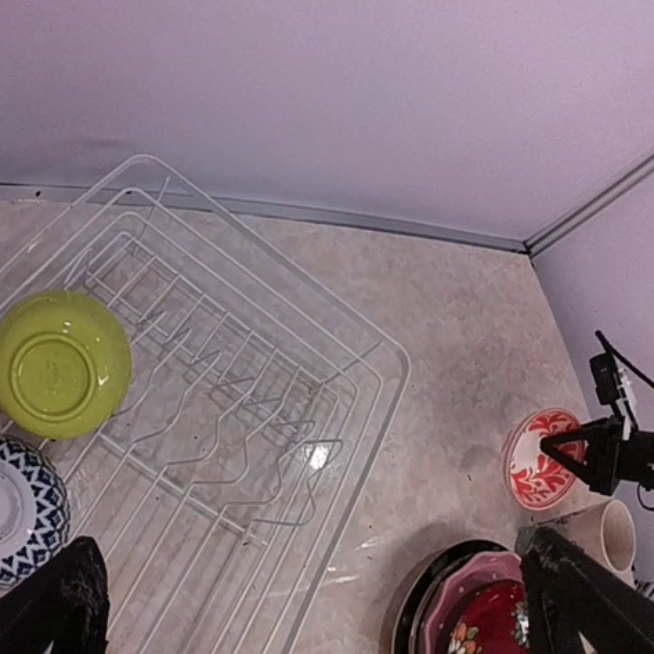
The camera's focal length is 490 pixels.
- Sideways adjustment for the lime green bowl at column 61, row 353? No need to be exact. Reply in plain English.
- I'd say 160 mm left.
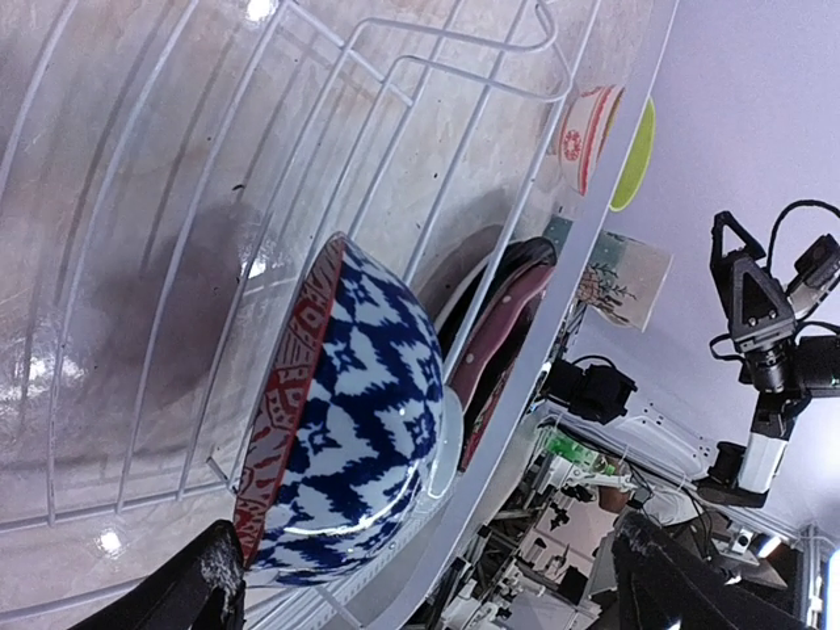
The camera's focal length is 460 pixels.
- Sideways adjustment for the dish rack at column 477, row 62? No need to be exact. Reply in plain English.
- I'd say 34 mm right.
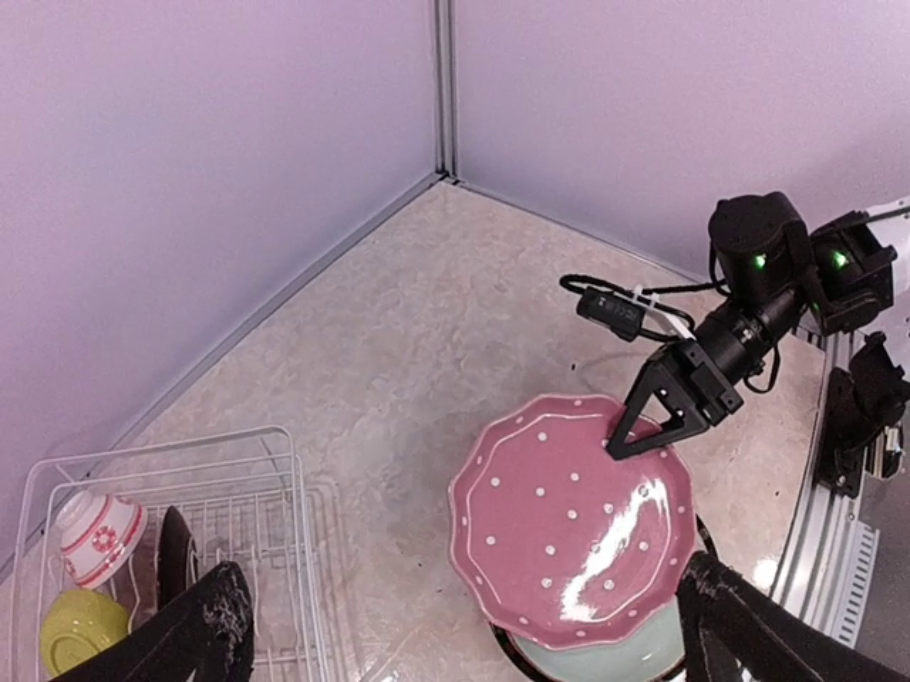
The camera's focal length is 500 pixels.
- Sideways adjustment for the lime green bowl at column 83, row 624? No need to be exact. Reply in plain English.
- I'd say 317 mm left.
